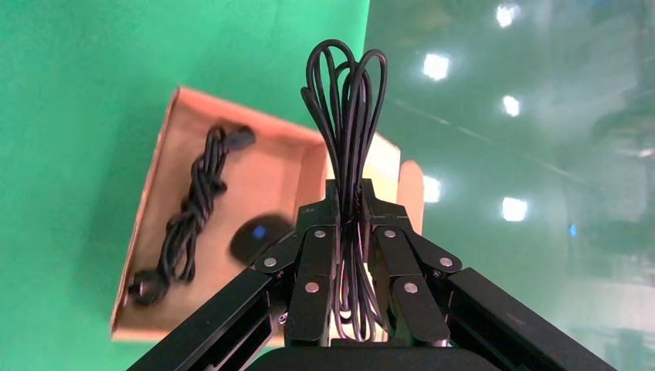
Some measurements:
depth at the point at 59,104 - 320mm
the mouse z distance from camera - 405mm
the point at 243,181 depth value - 402mm
